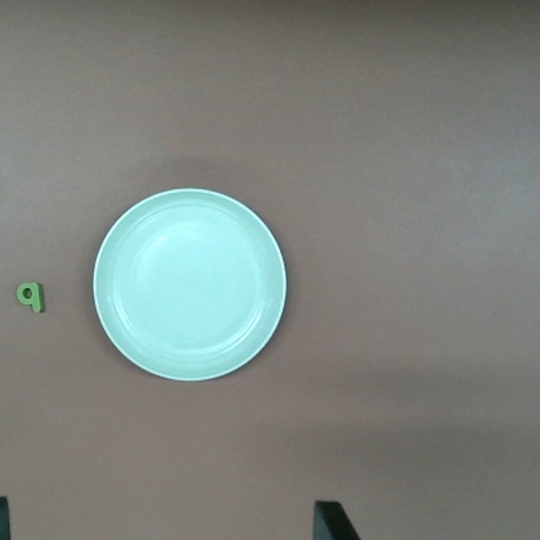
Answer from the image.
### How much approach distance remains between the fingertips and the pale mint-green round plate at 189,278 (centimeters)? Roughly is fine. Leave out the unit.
40

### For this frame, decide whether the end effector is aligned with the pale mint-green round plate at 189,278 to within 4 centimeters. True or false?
False.

